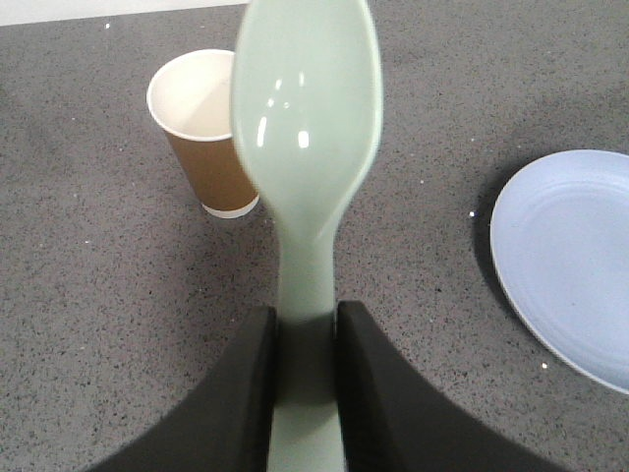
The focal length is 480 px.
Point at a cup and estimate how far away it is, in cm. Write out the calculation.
Pixel: (189, 90)
Endpoints: (186, 54), (213, 214)
Apparent size = √((213 - 186)² + (214 - 54)²) = 162 px
Real size ≈ 13.6 cm
Depth = focal length · real size / apparent size = 480 · 13.6 / 162 = 40.3 cm
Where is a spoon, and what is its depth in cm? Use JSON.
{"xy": [307, 79], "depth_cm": 12.7}
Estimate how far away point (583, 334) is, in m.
0.381
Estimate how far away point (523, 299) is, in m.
0.381
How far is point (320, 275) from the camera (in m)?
0.115
